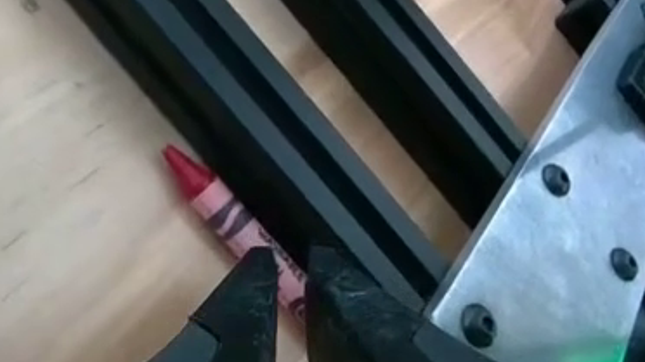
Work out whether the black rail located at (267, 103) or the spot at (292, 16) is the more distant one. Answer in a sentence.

When the black rail located at (267, 103) and the spot at (292, 16) are compared by camera distance, the farther is the spot at (292, 16).

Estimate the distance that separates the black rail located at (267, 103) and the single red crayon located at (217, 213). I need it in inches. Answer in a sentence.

The segment joining the black rail located at (267, 103) and the single red crayon located at (217, 213) has a length of 1.1 inches.

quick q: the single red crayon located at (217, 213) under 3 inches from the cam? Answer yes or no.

No.

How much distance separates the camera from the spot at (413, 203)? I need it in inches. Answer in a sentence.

In camera coordinates, the spot at (413, 203) has a depth of 6.5 inches.

